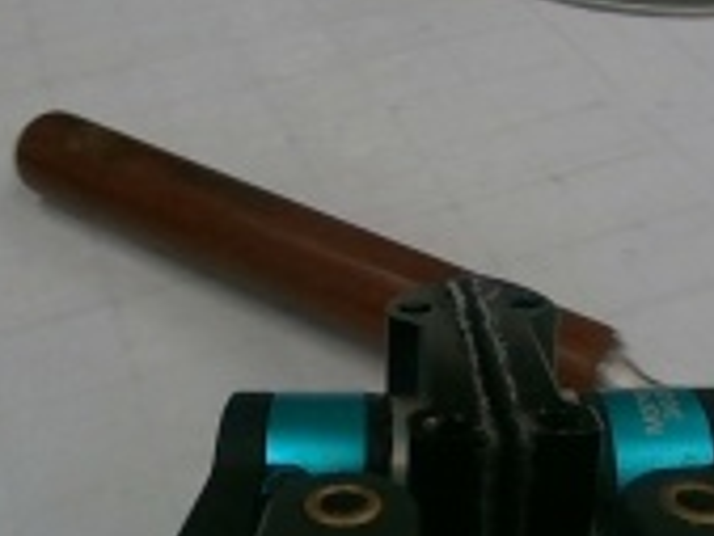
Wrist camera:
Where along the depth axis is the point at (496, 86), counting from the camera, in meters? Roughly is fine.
About 0.22 m.

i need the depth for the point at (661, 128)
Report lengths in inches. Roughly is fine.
8 in or so.

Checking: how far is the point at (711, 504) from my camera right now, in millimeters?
About 68 mm from the camera.

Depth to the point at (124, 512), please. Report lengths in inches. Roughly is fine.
It's about 6 in away.

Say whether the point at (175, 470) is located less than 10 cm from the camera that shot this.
No

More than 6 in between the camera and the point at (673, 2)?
Yes

